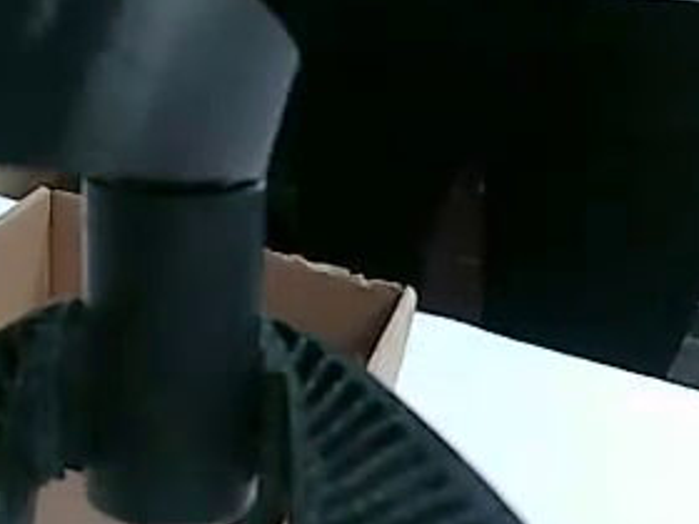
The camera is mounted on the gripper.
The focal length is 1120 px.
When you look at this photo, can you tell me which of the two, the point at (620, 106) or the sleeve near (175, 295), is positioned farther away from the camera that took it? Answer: point at (620, 106)
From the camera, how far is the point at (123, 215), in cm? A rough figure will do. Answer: 12
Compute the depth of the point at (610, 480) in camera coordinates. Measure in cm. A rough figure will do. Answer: 43
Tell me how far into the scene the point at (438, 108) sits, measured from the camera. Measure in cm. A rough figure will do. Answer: 93
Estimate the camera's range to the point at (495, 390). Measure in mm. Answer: 473
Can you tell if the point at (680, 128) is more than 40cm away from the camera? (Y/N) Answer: Y.
